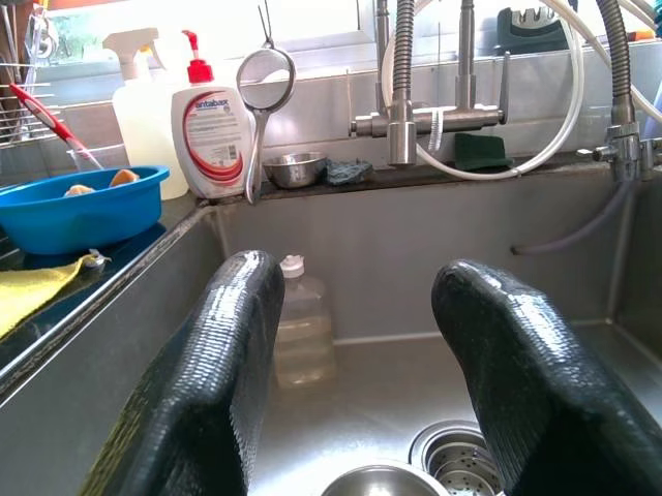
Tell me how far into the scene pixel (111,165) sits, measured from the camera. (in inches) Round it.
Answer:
21 in
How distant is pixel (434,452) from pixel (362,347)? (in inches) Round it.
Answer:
7 in
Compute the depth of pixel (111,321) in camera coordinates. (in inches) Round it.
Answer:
11 in
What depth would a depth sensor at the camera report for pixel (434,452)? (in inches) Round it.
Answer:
16 in
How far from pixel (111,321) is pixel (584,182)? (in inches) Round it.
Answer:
21 in
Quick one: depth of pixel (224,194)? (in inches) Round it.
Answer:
20 in
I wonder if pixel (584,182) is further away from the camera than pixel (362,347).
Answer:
No
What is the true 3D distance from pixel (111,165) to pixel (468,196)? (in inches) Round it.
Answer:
18 in
